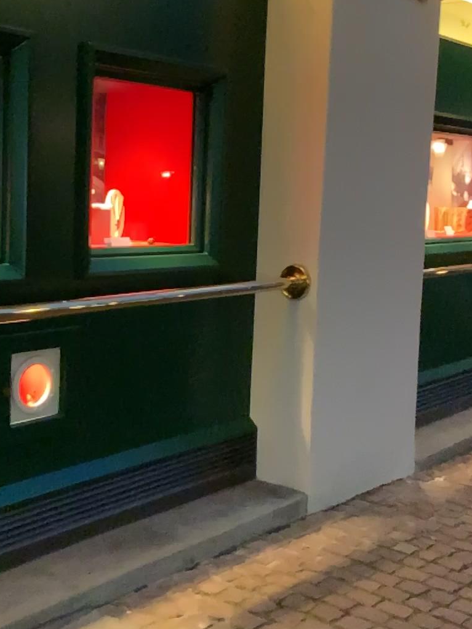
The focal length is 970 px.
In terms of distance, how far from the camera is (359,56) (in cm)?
422

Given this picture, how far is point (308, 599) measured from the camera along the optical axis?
3.24 metres

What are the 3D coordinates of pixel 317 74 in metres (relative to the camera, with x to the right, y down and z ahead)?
(0.33, -0.97, 3.92)

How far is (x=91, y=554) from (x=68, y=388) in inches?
22.7

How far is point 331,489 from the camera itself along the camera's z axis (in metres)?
4.27

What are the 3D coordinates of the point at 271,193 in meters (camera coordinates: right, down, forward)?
(0.15, -0.52, 4.16)

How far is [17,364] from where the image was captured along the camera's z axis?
3.16 m

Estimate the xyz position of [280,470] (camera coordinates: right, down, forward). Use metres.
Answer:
(0.19, 0.68, 4.23)

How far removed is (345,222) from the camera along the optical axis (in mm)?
4203

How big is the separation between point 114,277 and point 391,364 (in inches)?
67.6

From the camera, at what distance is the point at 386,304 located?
4.62 metres

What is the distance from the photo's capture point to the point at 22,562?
3.17m

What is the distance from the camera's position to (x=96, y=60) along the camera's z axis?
3321mm

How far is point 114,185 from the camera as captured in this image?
4.07 m
